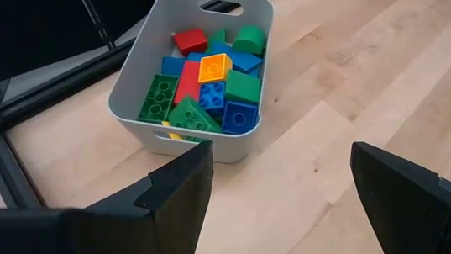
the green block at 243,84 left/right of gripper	left
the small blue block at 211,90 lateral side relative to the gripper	left
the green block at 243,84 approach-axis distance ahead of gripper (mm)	198
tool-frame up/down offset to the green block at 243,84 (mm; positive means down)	20
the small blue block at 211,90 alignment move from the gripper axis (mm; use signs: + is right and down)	-63, 27
